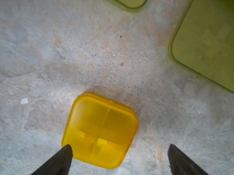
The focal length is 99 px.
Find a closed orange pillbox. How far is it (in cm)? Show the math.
Location: (101, 130)
Edges: (68, 119), (131, 143)
Span in pixels = √((131 − 68)² + (143 − 119)²) = 67 px
Real span ≈ 7.2 cm
Depth = focal length × real span / span in pixels = 99 × 7.2 / 67 = 10.6 cm
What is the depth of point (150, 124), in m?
0.123
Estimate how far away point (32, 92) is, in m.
0.112
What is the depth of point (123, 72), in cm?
10.9
